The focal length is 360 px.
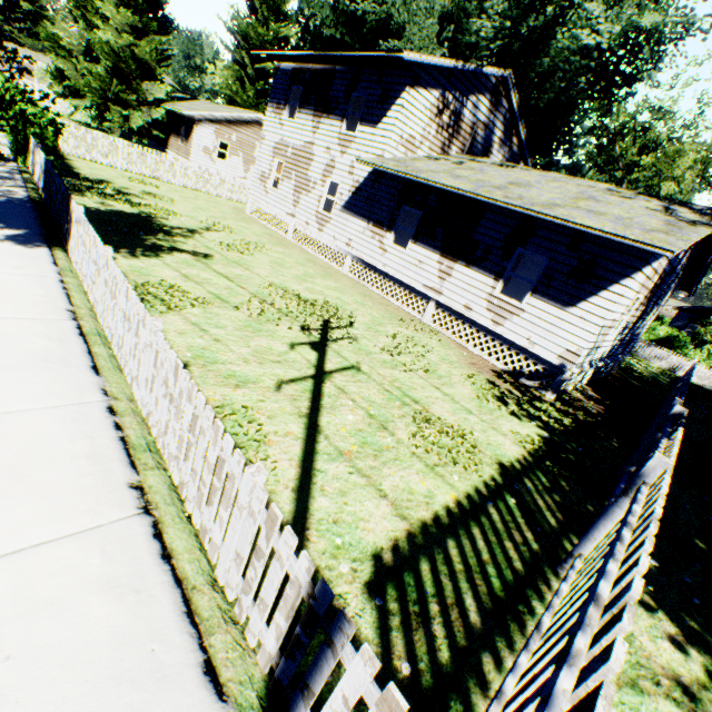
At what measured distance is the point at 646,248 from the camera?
7.89 meters

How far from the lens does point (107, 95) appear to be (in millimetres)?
29500

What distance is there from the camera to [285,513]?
3953 mm

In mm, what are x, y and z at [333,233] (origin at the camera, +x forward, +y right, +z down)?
(16781, -1075, -5795)

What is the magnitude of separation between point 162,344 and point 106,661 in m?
2.67

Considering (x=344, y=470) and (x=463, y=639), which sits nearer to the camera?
(x=463, y=639)

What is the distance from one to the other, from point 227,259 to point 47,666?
1132 cm

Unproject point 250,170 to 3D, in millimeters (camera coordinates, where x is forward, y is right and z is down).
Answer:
(33875, -10004, -17626)

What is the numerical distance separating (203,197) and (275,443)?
2245 centimetres

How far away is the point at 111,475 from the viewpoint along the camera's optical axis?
11.6 feet

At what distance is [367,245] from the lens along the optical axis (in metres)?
15.3

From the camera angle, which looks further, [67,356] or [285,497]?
[67,356]

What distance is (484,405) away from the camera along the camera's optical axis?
28.0ft

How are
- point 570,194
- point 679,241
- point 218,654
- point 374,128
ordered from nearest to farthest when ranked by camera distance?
point 218,654, point 679,241, point 570,194, point 374,128

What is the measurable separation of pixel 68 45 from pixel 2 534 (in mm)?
48964

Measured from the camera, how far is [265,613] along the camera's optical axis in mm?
2539

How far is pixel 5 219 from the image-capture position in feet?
27.1

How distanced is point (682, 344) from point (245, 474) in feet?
158

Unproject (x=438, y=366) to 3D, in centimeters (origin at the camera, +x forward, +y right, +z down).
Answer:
(985, 229, 29)

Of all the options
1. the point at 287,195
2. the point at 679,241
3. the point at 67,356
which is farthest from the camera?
the point at 287,195

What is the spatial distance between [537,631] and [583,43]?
32.7 meters

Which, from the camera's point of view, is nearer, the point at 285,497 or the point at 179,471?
the point at 179,471

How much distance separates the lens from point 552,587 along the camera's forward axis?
432 cm
